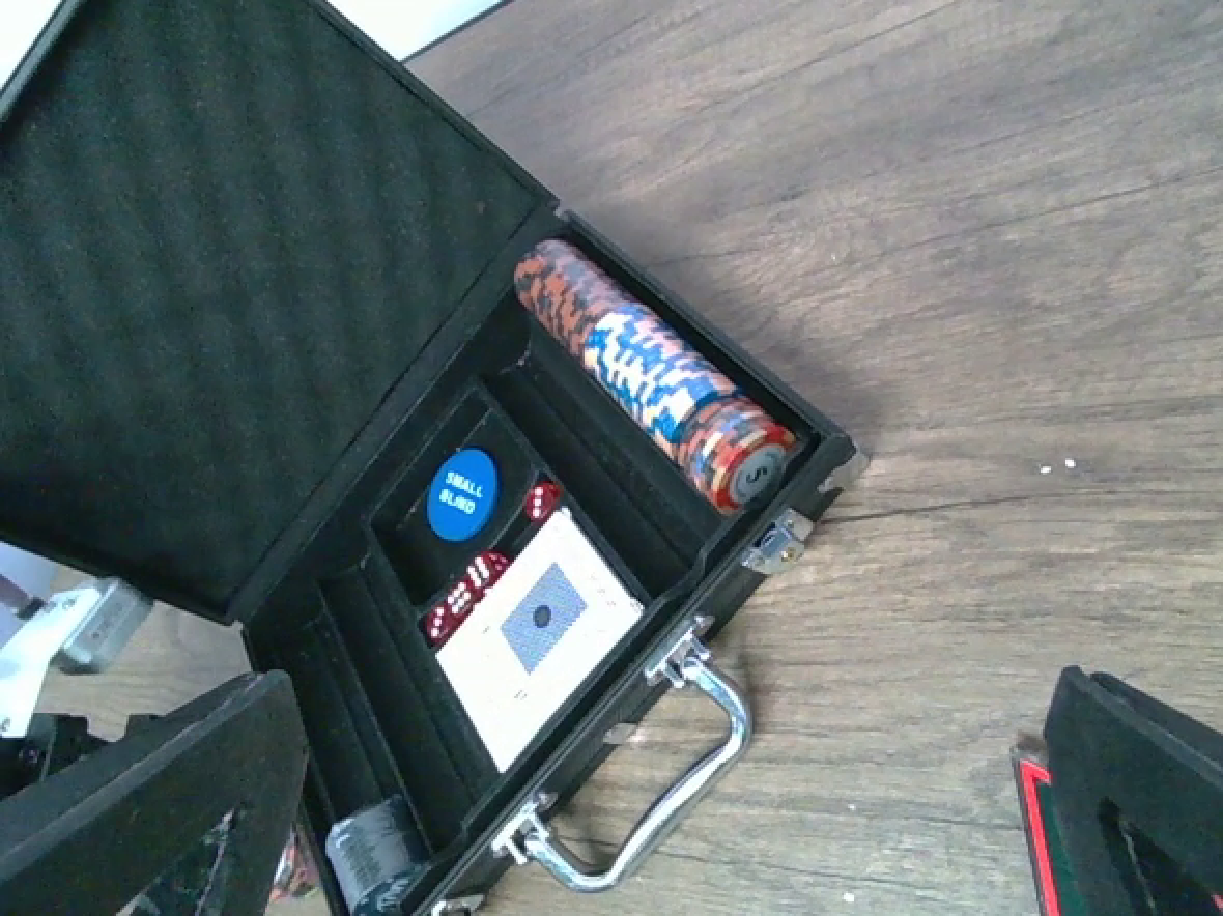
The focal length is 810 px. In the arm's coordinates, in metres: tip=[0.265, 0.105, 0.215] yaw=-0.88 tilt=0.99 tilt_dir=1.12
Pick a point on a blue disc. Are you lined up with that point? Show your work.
Blue disc: at (463, 494)
Where the gripper would land if it went straight down: (1017, 769)
Gap right in the image ≈ -0.243 m
Gap up in the image ≈ 0.132 m
Image right, in the arm's axes = (cos(yaw), sin(yaw)) = (cos(-0.88), sin(-0.88)) = (0.637, -0.771)
Image up, in the arm's axes = (-sin(yaw), cos(yaw)) = (0.771, 0.637)
Move = gap right × image right + gap up × image up = -0.243 × (0.637, -0.771) + 0.132 × (0.771, 0.637) = (-0.053, 0.271) m
Goal = tip + move = (0.265, 0.105) + (-0.053, 0.271) = (0.212, 0.376) m
Length of the move = √((-0.053)² + 0.271²) = 0.276 m
Lined up (within 0.02 m)? 0.276 ≥ 0.02, so no
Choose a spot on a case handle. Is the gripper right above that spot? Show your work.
Case handle: at (527, 840)
Where the gripper would land if it went straight down: (1017, 769)
Gap right in the image ≈ -0.177 m
Gap up in the image ≈ -0.024 m
Image right, in the arm's axes = (cos(yaw), sin(yaw)) = (cos(-0.88), sin(-0.88)) = (0.637, -0.771)
Image up, in the arm's axes = (-sin(yaw), cos(yaw)) = (0.771, 0.637)
Move = gap right × image right + gap up × image up = -0.177 × (0.637, -0.771) + (-0.024) × (0.771, 0.637) = (-0.131, 0.121) m
Goal = tip + move = (0.265, 0.105) + (-0.131, 0.121) = (0.134, 0.226) m
Length of the move = √((-0.131)² + 0.121²) = 0.178 m
Lined up (within 0.02 m)? 0.178 ≥ 0.02, so no
